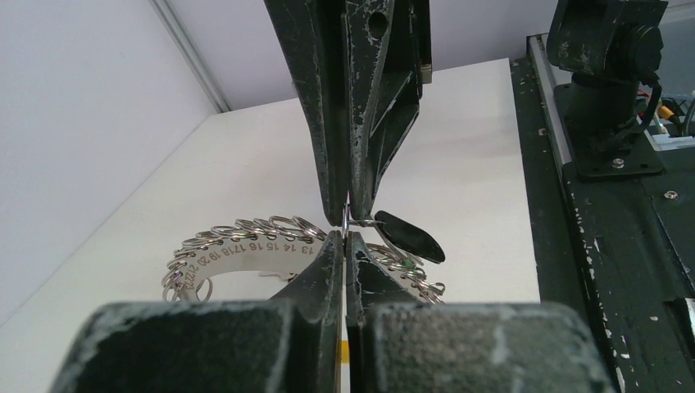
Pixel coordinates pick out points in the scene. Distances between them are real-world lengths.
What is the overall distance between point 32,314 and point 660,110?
33.63 inches

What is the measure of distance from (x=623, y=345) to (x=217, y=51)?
89.4cm

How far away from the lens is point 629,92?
1.174 feet

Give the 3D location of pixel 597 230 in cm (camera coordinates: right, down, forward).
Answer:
(22.3, 2.8, 31.7)

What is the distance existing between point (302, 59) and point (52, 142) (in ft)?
2.050

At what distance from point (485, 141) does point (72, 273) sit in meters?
0.639

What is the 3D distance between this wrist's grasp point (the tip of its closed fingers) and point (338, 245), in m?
0.025

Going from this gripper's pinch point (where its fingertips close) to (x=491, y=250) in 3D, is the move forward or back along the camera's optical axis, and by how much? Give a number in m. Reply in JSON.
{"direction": "forward", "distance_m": 0.191}

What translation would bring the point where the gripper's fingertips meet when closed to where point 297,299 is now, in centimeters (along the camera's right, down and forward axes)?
(-1.0, 0.5, -7.1)

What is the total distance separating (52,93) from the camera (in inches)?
22.39

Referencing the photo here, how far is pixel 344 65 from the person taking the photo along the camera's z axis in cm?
14.3

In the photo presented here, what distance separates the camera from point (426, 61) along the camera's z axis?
18.1 cm

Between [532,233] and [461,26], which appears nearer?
[532,233]

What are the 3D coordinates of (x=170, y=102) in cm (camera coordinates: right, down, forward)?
(-39.9, -21.5, 78.0)

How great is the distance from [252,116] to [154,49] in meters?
0.247

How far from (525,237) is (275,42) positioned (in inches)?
26.52

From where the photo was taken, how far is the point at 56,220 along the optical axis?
0.564 meters

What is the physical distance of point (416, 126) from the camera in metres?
0.546

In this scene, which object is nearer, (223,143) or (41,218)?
(41,218)

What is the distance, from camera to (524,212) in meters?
0.361

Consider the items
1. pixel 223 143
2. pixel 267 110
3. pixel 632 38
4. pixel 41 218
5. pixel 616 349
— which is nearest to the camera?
pixel 616 349

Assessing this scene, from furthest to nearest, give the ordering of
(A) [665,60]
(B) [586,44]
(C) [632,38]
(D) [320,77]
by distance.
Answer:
1. (A) [665,60]
2. (B) [586,44]
3. (C) [632,38]
4. (D) [320,77]

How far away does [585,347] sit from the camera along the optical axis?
1.24 inches

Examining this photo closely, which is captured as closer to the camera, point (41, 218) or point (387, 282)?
point (387, 282)

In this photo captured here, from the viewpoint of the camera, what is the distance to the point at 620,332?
253mm

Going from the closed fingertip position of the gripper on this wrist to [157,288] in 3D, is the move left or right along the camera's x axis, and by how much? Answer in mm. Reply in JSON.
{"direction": "left", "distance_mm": 245}

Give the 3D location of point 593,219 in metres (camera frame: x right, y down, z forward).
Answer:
(0.226, 0.018, 0.326)
